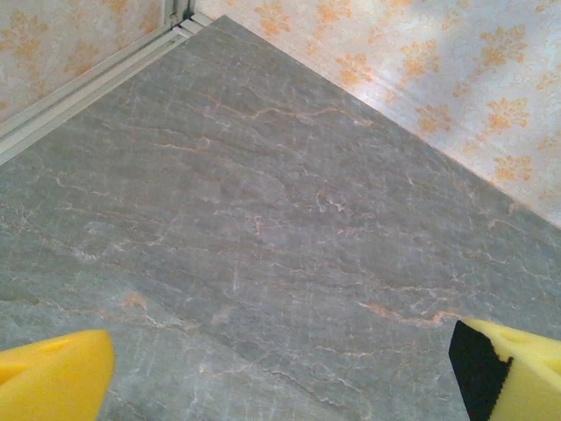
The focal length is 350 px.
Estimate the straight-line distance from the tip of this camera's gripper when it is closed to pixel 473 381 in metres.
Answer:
0.05

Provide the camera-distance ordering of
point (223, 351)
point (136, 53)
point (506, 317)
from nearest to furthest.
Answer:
1. point (223, 351)
2. point (506, 317)
3. point (136, 53)

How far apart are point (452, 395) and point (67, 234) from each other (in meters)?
0.39

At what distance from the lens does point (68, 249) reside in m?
0.29

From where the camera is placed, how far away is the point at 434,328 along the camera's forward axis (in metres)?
0.37

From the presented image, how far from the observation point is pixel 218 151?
39.6 cm

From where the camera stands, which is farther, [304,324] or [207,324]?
[304,324]

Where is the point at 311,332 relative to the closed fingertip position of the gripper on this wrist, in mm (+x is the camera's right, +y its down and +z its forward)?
(32, 80, 230)

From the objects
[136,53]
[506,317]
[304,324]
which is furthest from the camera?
[136,53]

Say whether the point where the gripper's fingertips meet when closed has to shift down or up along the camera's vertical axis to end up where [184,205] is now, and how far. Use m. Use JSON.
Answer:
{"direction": "up", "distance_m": 0.040}

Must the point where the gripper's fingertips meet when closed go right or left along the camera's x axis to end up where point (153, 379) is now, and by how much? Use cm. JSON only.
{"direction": "left", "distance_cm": 9.5}

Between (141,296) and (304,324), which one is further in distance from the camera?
(304,324)

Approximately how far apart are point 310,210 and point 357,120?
195 mm

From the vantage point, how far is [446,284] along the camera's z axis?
409 mm

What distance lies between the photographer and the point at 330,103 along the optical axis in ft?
1.68

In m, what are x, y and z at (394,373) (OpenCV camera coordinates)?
(0.114, 0.156, 0.330)

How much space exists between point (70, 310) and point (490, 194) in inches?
22.35

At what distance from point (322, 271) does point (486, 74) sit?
0.34 m

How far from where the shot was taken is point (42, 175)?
0.31 metres

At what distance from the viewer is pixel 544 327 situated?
426 millimetres

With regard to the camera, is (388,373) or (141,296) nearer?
(141,296)

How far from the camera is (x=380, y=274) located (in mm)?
384

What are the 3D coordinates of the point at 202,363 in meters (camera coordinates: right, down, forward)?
(-0.060, 0.124, 0.280)

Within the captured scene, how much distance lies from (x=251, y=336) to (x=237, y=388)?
43mm

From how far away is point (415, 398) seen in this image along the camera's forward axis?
1.064ft

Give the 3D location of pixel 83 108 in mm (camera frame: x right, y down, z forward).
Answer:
(-206, -110, 366)

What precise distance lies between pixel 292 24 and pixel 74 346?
529mm
